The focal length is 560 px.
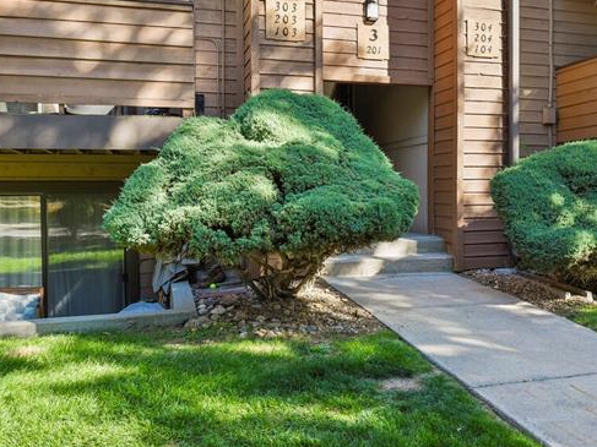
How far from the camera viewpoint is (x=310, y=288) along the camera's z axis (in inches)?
241

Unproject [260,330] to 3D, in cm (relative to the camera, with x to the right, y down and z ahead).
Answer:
(-29, 86, 473)

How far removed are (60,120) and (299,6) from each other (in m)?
3.01

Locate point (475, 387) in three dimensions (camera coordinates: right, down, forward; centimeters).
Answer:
(110, 100, 348)

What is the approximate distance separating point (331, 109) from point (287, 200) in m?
1.42

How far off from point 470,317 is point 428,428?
7.33ft

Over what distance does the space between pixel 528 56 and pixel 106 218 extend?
6215 millimetres

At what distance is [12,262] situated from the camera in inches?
277

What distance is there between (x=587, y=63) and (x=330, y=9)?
3702 mm

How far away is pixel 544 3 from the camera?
25.2ft

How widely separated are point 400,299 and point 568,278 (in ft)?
6.47

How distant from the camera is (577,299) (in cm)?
569

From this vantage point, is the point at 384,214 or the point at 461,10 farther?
the point at 461,10

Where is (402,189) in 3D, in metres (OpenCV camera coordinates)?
(0.92, -0.31, 4.80)

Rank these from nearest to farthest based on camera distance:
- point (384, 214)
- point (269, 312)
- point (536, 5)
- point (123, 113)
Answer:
point (384, 214) → point (269, 312) → point (123, 113) → point (536, 5)

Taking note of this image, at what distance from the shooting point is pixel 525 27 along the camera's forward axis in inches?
300

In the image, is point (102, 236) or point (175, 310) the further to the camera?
point (102, 236)

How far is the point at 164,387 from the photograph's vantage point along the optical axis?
3.54 meters

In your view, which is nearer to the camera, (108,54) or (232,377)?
(232,377)

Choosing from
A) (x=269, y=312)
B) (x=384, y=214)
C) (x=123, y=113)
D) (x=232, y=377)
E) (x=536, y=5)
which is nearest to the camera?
(x=232, y=377)

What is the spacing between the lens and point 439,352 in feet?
13.6

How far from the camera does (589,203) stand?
18.3ft

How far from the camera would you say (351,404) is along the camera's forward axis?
10.7 feet
